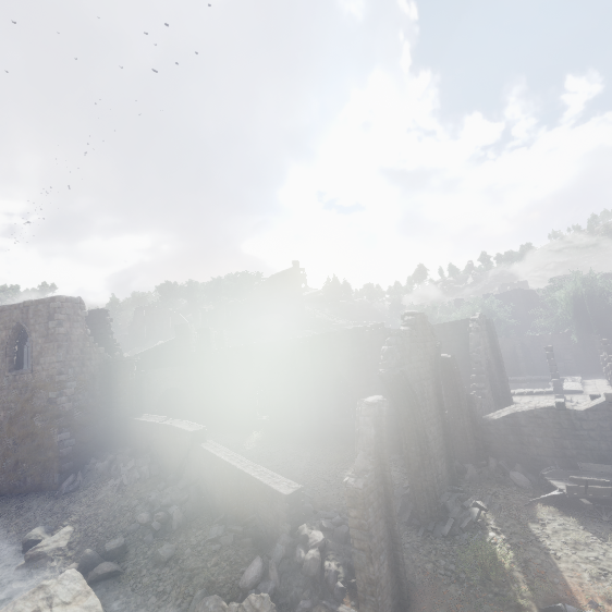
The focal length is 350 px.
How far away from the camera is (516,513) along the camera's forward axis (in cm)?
1345

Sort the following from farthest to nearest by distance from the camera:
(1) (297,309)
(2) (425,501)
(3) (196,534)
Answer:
1. (1) (297,309)
2. (3) (196,534)
3. (2) (425,501)

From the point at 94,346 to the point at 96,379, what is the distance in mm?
2193

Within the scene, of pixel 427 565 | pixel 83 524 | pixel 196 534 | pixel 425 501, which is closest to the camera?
pixel 427 565

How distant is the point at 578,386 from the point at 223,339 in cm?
3406

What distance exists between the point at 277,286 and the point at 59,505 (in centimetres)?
4915

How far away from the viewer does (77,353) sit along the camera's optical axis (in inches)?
875

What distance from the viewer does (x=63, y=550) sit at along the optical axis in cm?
1494

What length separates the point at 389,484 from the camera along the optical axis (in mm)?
10362

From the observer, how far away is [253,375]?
27.8m

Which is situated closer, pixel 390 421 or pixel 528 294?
pixel 390 421

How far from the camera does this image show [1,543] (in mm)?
16295

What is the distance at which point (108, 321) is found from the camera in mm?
27037

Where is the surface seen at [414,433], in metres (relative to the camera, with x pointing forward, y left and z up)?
(13.17, -3.97, -4.71)

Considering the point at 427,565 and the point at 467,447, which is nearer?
the point at 427,565

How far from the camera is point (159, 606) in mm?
11671

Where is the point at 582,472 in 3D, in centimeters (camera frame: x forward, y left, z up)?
(1453, -1103, -664)

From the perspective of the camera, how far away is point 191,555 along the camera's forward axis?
13.5m

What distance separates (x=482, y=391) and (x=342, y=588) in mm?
14392

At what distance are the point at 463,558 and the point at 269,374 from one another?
17621 mm

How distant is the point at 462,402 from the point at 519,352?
90.4 feet

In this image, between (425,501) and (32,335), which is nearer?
(425,501)

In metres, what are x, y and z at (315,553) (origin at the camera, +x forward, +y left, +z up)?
(11.64, -0.28, -8.01)
